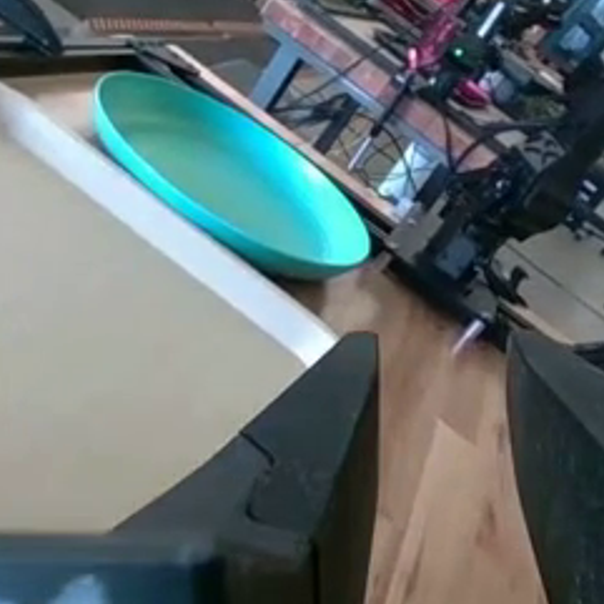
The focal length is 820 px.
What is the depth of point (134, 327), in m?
0.44
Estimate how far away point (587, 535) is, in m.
0.08
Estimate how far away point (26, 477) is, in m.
0.32
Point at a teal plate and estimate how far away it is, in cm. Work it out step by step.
Location: (219, 169)
Edges: (98, 86), (359, 265)
Size in the image = sqrt((359 - 98)^2 + (265 - 86)^2) = 316 px
True size ≈ 24.5 cm
Distance = focal length * true size / size in the image = 820 * 24.5 / 316 = 63.6 cm
